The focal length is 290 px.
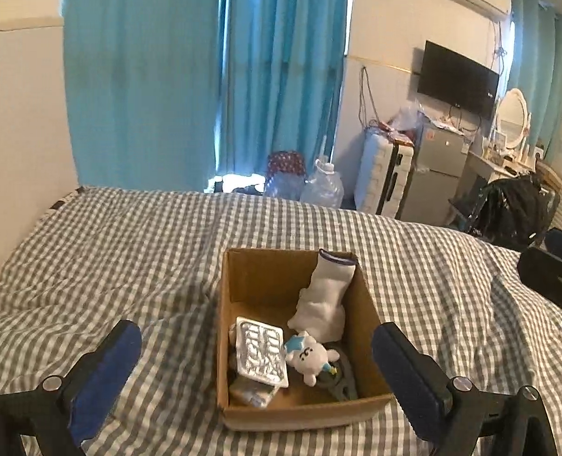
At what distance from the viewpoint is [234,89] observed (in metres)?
1.991

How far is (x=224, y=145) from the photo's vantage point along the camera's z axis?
2203 millimetres

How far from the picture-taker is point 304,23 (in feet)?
5.697

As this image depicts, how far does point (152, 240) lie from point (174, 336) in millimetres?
237

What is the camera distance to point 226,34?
1.748 metres

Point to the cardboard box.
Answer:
(300, 412)

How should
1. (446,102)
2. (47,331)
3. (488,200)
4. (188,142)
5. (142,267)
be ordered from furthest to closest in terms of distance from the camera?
(446,102)
(188,142)
(488,200)
(142,267)
(47,331)

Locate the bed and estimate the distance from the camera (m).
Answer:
(128, 269), 0.450 m

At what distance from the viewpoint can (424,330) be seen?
403 mm

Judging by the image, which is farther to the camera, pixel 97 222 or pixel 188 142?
pixel 188 142

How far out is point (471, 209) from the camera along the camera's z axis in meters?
1.301

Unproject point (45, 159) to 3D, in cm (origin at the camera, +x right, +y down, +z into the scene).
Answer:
(-54.6, -17.3, 48.7)

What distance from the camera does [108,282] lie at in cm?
41.5

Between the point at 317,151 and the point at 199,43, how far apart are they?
123.9 centimetres

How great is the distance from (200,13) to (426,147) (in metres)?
1.663

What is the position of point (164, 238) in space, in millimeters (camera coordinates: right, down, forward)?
(-230, 20, 534)

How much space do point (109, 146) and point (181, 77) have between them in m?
0.692

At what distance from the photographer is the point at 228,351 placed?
312 millimetres

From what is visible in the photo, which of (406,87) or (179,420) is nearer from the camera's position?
(179,420)
